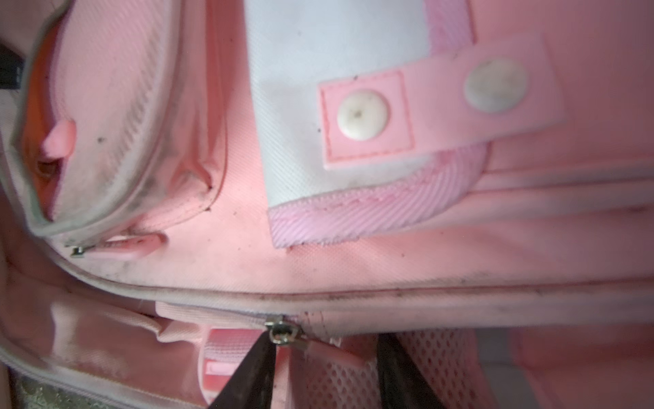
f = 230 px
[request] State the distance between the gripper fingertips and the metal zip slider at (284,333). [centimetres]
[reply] About 2.4 cm.
